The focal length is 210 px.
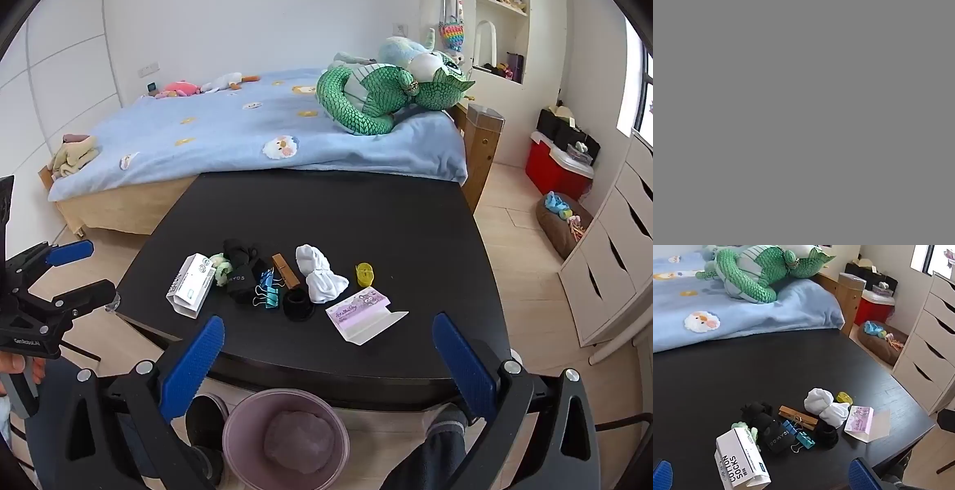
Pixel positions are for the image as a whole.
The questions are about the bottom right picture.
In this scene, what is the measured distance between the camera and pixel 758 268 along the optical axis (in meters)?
0.554

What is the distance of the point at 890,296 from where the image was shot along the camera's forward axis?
1670 millimetres

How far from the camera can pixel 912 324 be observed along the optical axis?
1.641 m

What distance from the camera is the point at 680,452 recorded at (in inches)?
9.08

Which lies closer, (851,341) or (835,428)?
(835,428)

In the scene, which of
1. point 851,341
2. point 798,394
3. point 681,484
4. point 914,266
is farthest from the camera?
point 914,266

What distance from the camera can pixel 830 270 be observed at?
5.541 feet

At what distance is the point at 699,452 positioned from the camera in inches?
9.46

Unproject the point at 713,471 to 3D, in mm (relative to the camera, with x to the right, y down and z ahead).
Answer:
(-109, 128, 224)

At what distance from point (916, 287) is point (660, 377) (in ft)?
6.044

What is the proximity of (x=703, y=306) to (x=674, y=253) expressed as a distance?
1.032m

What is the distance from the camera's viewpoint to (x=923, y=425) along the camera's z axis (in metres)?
0.388

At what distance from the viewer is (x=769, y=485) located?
230 mm

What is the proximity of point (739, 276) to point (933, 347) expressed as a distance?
3.206ft

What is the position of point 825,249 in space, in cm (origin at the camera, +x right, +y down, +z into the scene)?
(21.2, -95.8, 154.5)

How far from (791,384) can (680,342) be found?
0.851 feet

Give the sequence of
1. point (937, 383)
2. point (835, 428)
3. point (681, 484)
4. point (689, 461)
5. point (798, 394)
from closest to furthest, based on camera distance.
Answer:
point (681, 484) < point (689, 461) < point (835, 428) < point (798, 394) < point (937, 383)

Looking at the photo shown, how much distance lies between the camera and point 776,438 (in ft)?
0.834

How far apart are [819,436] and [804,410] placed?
0.062 metres

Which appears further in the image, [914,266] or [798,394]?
[914,266]

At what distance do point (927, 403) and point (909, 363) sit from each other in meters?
0.247

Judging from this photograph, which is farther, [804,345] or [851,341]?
[851,341]

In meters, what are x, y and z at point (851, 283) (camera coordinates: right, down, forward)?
(0.145, -0.244, 0.581)
